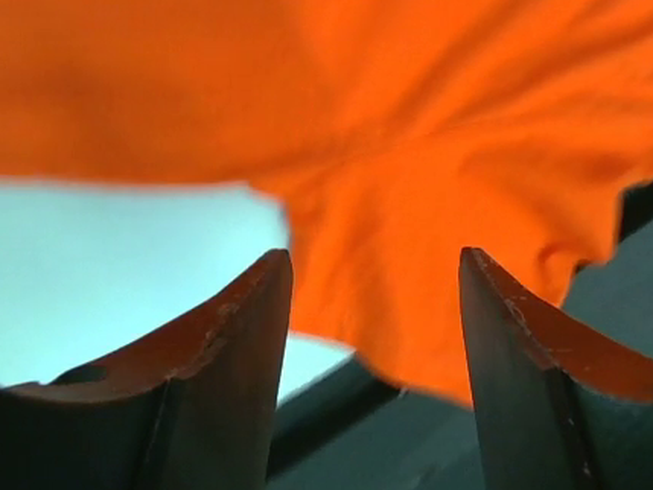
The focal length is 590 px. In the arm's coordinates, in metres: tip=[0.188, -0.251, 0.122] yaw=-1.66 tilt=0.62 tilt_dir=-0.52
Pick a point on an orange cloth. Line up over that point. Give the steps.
Orange cloth: pixel (446, 34)
Spot straight below the gripper: (296, 150)
Gap right in the image ≈ 0.066 m
Gap up in the image ≈ 0.046 m
Image right, in the arm's axes = (cos(yaw), sin(yaw)) = (cos(-1.66), sin(-1.66)) = (-0.089, -0.996)
Image up, in the arm's axes = (-sin(yaw), cos(yaw)) = (0.996, -0.089)
Move = gap right · image right + gap up · image up = 0.066 · (-0.089, -0.996) + 0.046 · (0.996, -0.089) = (0.040, -0.070) m
Target = tip + move = (0.188, -0.251) + (0.040, -0.070) = (0.228, -0.321) m
Distance to move = √(0.040² + (-0.070)²) = 0.081 m
Lined up already (within 0.02 m)? 0.081 ≥ 0.02, so no
